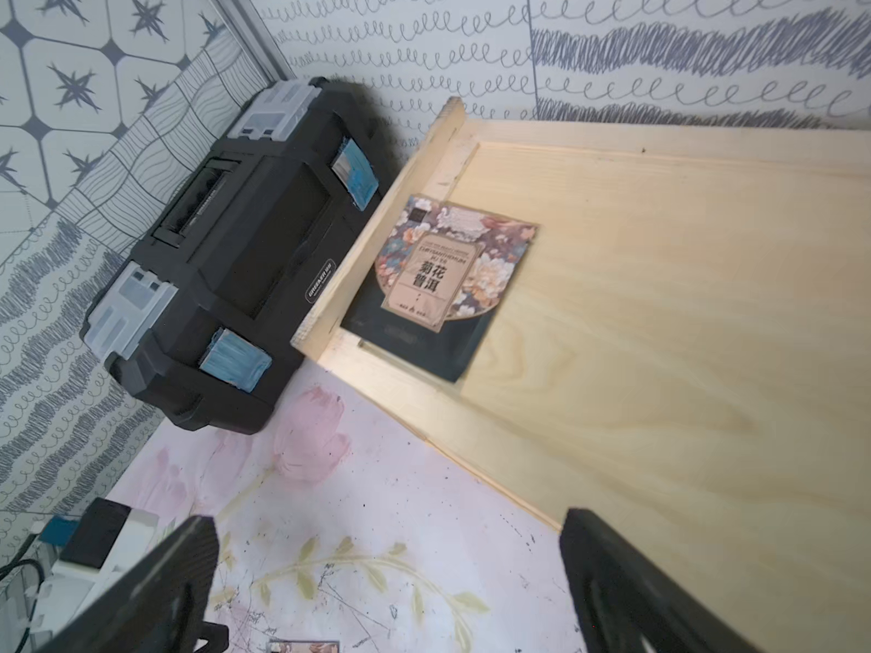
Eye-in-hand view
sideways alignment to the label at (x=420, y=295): Right by 2cm.
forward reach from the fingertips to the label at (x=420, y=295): 12cm.
